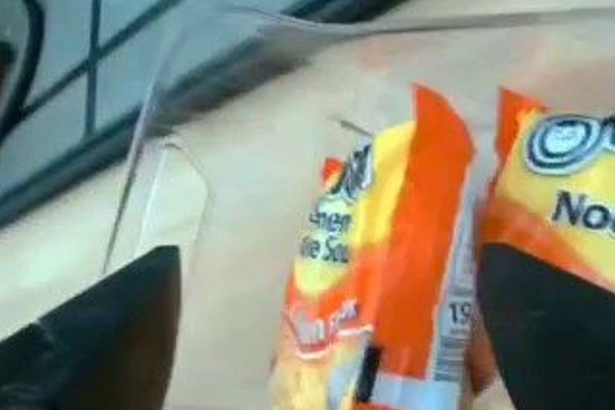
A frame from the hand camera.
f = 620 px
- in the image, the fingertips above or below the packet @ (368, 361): Above.
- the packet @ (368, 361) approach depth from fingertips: 0.5 in.
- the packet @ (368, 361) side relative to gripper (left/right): Right.
